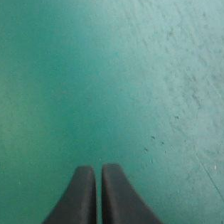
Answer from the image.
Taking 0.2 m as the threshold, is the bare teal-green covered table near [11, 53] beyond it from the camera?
Yes

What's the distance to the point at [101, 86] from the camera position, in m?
0.366 m

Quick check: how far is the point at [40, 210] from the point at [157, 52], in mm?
197 mm

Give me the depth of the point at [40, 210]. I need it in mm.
340 mm

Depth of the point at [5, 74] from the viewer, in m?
0.398 m

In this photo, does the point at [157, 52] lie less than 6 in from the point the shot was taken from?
No

